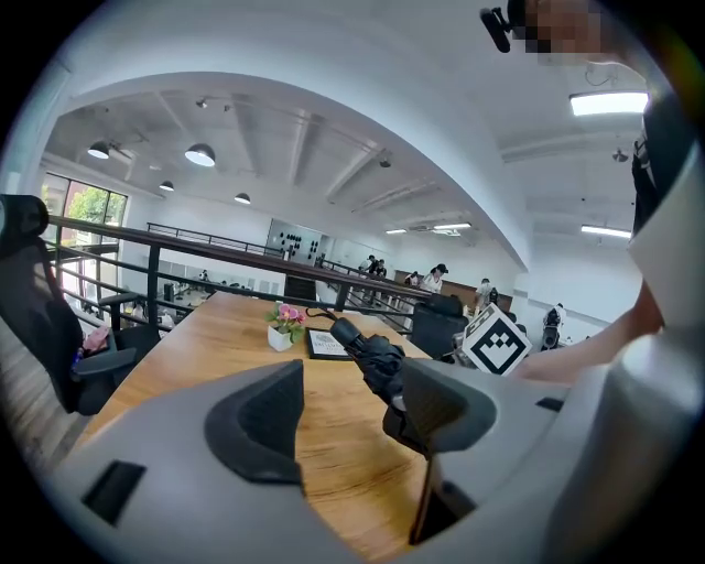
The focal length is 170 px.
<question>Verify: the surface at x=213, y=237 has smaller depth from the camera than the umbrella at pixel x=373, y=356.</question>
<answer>no</answer>
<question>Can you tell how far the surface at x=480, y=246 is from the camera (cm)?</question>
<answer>422.2 cm</answer>
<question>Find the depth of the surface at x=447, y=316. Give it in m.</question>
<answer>1.295 m</answer>
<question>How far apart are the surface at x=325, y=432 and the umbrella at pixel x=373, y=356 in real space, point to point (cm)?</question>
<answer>18.8 cm</answer>
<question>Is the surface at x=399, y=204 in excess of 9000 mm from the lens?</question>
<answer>no</answer>
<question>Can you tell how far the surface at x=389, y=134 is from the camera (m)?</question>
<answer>1.029 m</answer>
